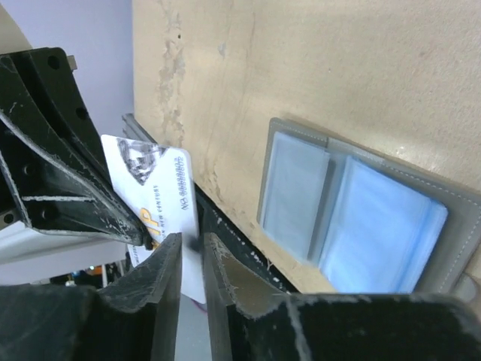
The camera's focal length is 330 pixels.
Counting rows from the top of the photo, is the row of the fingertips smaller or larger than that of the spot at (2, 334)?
smaller
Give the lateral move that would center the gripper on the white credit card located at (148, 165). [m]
0.019 to the left
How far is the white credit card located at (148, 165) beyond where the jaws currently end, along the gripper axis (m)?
0.024
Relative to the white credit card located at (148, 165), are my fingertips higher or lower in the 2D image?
lower
